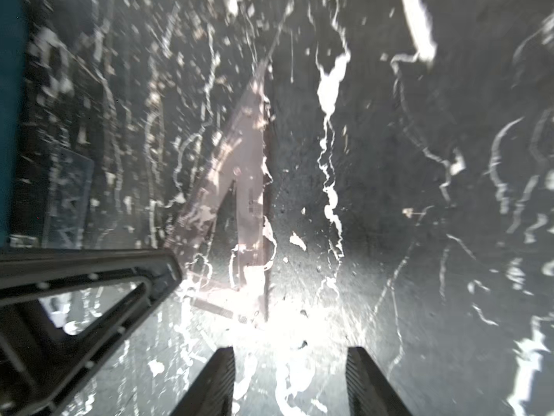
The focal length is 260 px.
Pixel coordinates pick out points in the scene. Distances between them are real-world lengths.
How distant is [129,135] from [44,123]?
74mm

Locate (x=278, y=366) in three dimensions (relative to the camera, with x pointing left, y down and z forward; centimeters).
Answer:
(-0.2, 9.3, 16.3)

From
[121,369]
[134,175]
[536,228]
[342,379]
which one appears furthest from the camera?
[121,369]

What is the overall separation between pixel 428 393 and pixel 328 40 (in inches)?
5.76

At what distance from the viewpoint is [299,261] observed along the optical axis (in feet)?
0.500

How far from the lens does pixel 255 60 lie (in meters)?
0.149

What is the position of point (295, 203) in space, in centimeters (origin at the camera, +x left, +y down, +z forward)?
(-1.1, -0.2, 15.0)

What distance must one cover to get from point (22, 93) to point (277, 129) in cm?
18.6

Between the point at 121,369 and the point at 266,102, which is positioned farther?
the point at 121,369

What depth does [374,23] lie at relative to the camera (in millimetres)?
129

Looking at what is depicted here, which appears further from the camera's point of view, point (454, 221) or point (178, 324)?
point (178, 324)

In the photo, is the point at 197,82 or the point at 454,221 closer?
the point at 454,221

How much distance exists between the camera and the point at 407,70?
0.127 metres

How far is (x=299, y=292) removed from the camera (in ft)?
0.506

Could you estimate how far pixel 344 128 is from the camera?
13.8cm

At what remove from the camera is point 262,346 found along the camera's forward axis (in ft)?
0.541

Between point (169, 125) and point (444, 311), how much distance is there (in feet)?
0.617

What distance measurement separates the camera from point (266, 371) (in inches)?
6.52

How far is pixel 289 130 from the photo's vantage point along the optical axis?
147 mm

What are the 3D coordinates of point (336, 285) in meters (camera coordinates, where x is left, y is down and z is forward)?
(-0.034, 0.041, 0.148)

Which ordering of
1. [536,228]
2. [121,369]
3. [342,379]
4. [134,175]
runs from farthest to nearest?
[121,369] > [134,175] > [342,379] > [536,228]

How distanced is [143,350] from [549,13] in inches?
11.43
